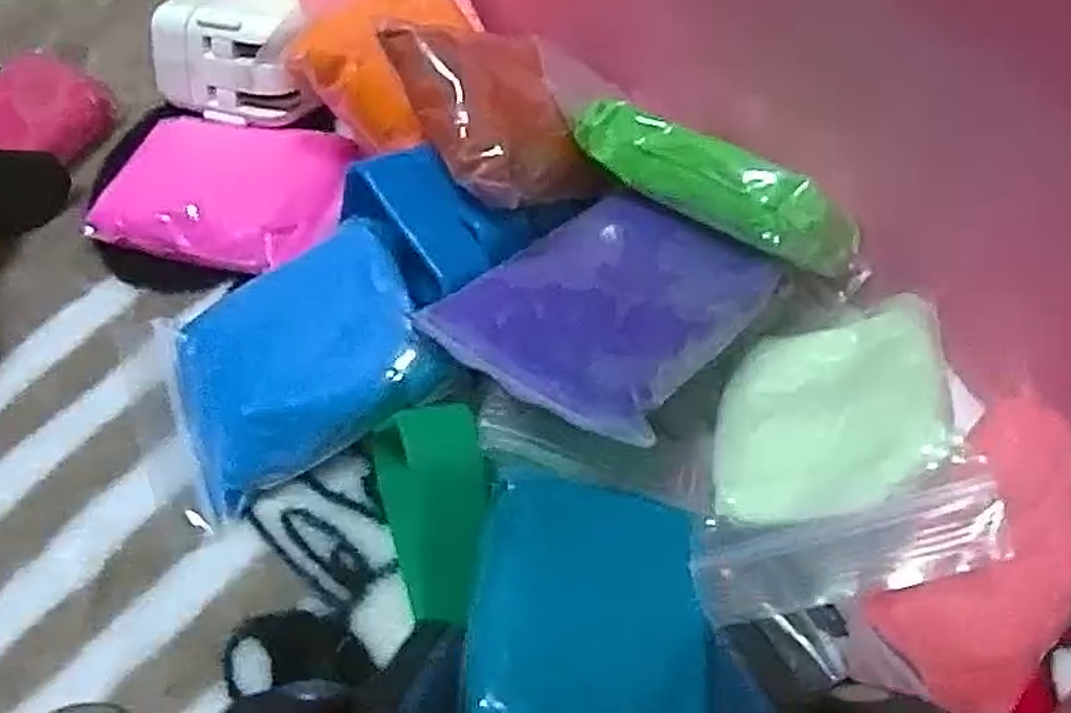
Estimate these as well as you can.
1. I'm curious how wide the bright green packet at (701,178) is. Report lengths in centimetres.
Around 1.5cm.
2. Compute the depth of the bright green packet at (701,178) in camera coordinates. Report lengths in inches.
Around 7.0in.
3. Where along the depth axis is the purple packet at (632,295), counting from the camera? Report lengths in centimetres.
Around 17.7cm.
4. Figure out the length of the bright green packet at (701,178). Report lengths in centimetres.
Around 5.7cm.
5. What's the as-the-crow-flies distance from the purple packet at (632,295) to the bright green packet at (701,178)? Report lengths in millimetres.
Around 24mm.
